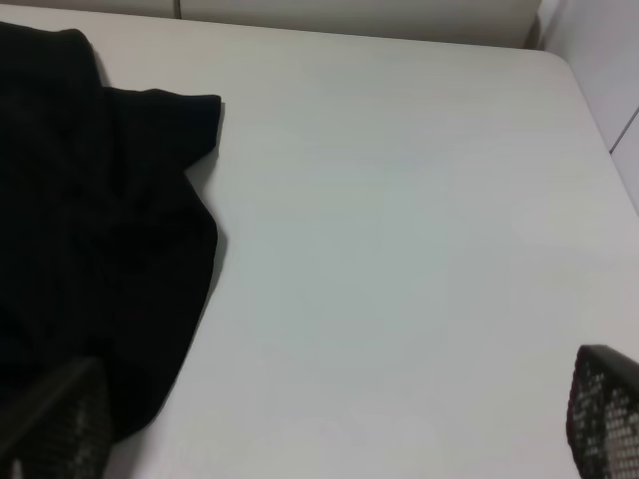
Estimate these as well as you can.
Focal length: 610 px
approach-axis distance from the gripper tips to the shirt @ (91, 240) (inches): 12
